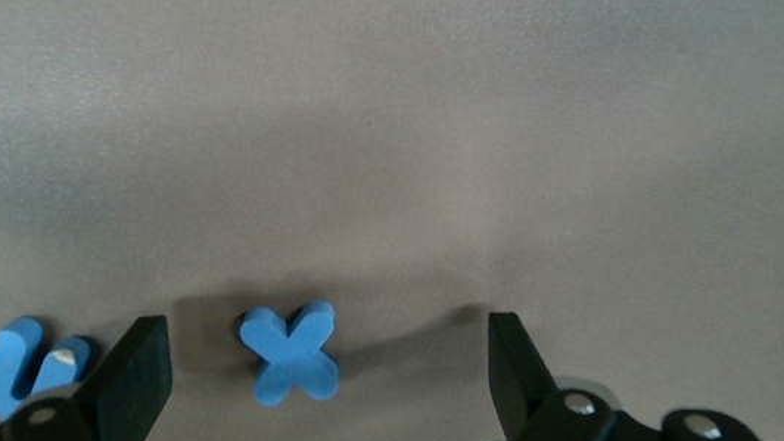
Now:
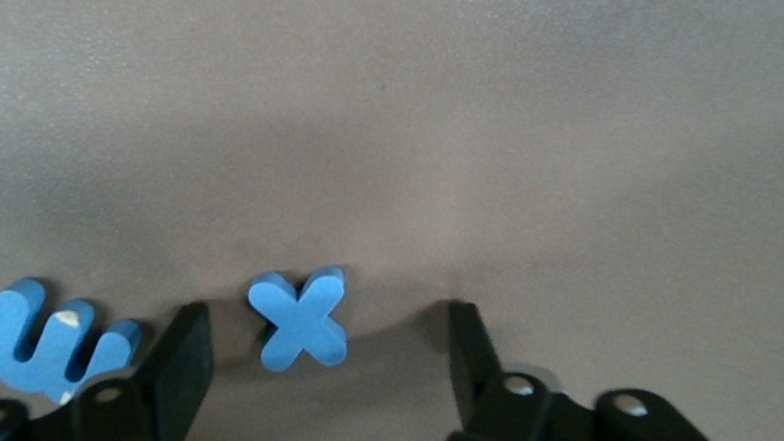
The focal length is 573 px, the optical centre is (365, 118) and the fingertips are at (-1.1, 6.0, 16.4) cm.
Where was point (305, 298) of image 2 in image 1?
[295, 334]
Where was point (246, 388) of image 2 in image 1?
[237, 419]
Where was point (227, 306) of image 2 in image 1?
[219, 340]
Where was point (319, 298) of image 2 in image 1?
[309, 334]
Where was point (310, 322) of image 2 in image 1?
[300, 358]
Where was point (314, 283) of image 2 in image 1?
[304, 319]
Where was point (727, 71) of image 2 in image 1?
[728, 65]
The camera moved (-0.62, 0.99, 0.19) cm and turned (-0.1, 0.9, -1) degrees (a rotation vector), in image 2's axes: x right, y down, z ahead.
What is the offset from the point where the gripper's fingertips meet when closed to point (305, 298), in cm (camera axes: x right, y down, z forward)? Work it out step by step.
Same point in image 1: (295, 334)
Lens distortion: small
Without the rotation = (295, 334) rotated by (0.1, -0.9, 1) degrees = (282, 332)
Parallax in y = 332 - 298 = 34 px
Pixels from centre = 332 - 118 = 214 px
Depth = (focal length * move down - pixels from centre * move ahead) / parallax = (573 * 0.99 - 214 * 0.19) / 34 = (567.27 - 40.66) / 34 = 526.61 / 34 = 15.5 cm
Right of the camera = (x - centre x) * depth / focal length = (305 - 365) * 15.5 / 573 = -1.6 cm
Down from the camera = (y - centre y) * depth / focal length = (298 - 118) * 15.5 / 573 = 4.9 cm
Offset = (right, down, depth) - fingertips = (-1.6, 4.9, 15.5) - (-1.1, 6.0, 16.4) = (-0.5, -1.1, -0.9) cm
Would the fingertips close on that exact spot? maybe
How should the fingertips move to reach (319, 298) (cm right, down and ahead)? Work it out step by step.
Same point in image 1: (309, 334)
Lens distortion: small
Without the rotation = (309, 334) rotated by (0.1, -0.9, 1) degrees = (296, 332)
Parallax in y = 332 - 298 = 34 px
Pixels from centre = 332 - 118 = 214 px
Depth = (focal length * move down - pixels from centre * move ahead) / parallax = (573 * 0.99 - 214 * 0.19) / 34 = (567.27 - 40.66) / 34 = 526.61 / 34 = 15.5 cm
Right of the camera = (x - centre x) * depth / focal length = (319 - 365) * 15.5 / 573 = -1.2 cm
Down from the camera = (y - centre y) * depth / focal length = (298 - 118) * 15.5 / 573 = 4.9 cm
Offset = (right, down, depth) - fingertips = (-1.2, 4.9, 15.5) - (-1.1, 6.0, 16.4) = (-0.1, -1.1, -0.9) cm
Would the fingertips close on that exact spot? maybe
